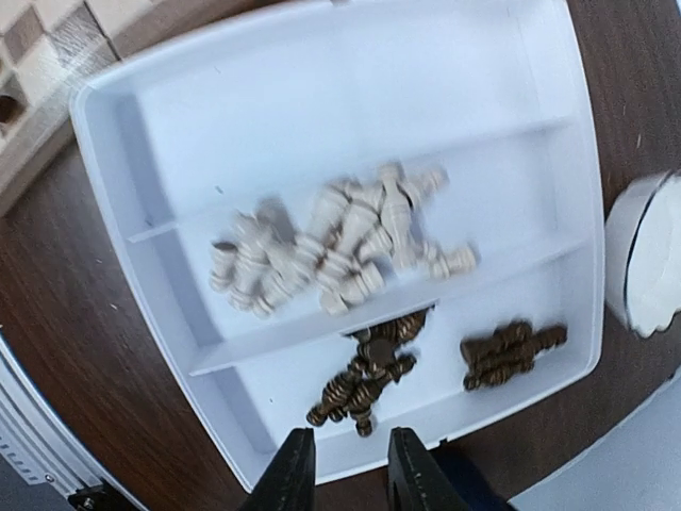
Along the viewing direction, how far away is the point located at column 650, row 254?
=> Approximately 8.1 in
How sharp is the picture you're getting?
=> Soft and somewhat blurry
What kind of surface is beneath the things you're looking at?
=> They are on a dark brown surface that looks like wood.
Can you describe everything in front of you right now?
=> A white divided tray holds a group of pale chess pieces in its middle compartment and two clusters of dark brown ones in the compartment nearest my gripper. Part of a checkered board shows at the top left, a white rounded object sits at the right edge, and part of a silvery device is at the lower left. The tips of my black gripper are visible at the bottom.
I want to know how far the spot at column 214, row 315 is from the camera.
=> Approximately 8.1 in
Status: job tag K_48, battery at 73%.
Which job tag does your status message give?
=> The job tag in my status message is K_48.
